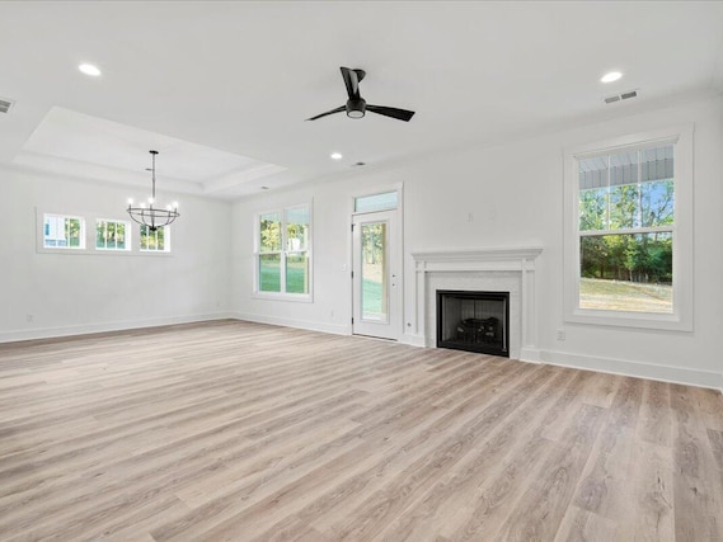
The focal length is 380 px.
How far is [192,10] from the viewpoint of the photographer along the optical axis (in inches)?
99.2

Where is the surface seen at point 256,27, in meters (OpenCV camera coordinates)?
(-0.77, -1.77, 2.71)

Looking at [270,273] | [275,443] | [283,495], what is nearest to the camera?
[283,495]

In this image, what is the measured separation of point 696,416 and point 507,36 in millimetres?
3282

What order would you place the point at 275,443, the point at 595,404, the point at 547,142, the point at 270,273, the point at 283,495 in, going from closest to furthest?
the point at 283,495 < the point at 275,443 < the point at 595,404 < the point at 547,142 < the point at 270,273

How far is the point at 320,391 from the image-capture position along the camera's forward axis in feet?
11.7

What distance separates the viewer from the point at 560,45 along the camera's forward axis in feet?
9.76

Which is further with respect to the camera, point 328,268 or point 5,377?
point 328,268

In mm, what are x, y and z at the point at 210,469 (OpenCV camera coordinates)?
(-880, 1150, 2157)

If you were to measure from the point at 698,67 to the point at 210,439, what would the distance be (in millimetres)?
4993

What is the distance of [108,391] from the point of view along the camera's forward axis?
3579 millimetres

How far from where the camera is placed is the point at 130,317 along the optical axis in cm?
760

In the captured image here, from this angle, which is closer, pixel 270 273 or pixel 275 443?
pixel 275 443

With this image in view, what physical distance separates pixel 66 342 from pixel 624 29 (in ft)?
26.8

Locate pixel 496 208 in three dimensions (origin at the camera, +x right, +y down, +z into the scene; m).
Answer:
(1.83, -0.85, 5.17)

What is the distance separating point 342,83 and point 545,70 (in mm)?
1808

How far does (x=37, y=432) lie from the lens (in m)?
2.66

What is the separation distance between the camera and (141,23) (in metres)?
2.63

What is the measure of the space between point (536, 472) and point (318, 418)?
5.04 ft

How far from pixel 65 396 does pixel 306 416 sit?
7.79 feet

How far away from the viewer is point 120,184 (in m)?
7.35

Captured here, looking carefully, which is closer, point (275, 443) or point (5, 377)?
point (275, 443)

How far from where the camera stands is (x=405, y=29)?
2.77m
